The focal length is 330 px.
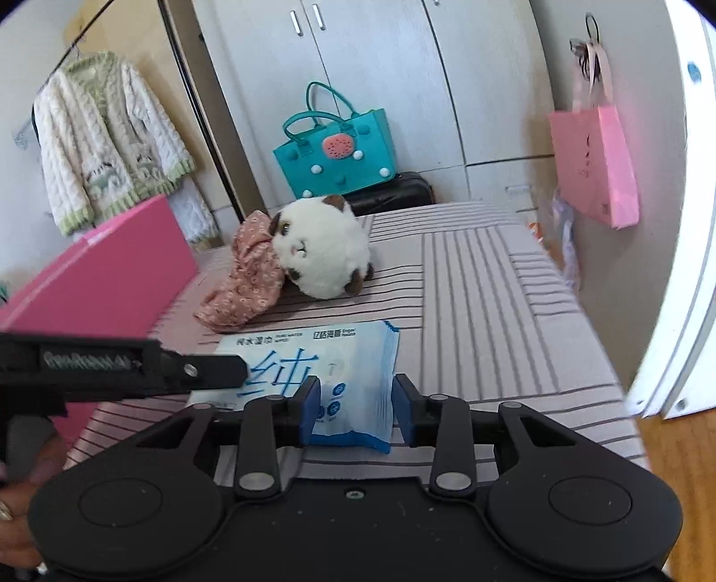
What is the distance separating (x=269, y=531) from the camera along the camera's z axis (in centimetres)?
4.5

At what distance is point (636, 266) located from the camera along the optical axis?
55.2 cm

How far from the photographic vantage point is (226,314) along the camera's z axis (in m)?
0.24

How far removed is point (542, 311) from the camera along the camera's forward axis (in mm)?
186

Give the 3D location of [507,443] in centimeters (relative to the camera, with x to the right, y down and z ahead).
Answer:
(3.7, 3.2, 7.1)

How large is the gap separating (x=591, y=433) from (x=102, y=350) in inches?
7.93

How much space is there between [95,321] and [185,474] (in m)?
0.27

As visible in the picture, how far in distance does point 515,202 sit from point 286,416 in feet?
3.80

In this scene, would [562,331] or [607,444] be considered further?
[562,331]

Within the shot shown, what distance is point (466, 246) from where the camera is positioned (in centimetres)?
27.2

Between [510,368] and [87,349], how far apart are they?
18.9cm

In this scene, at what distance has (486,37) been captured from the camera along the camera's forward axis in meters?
0.69

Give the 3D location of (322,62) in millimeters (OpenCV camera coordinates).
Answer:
(-95, -759, 810)

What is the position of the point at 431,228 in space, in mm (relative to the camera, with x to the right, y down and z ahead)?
(77, -82, 318)

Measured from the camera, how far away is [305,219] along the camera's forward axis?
22.0cm

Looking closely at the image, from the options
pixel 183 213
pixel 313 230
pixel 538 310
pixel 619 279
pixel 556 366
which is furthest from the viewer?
pixel 183 213

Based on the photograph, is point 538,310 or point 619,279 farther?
point 619,279

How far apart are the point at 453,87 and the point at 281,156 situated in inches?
22.18

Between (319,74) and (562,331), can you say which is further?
(319,74)

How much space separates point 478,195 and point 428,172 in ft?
0.61

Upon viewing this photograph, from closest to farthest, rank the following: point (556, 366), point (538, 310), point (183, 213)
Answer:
point (556, 366) → point (538, 310) → point (183, 213)

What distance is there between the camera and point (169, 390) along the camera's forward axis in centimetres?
11.7

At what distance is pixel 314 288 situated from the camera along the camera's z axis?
23.5cm
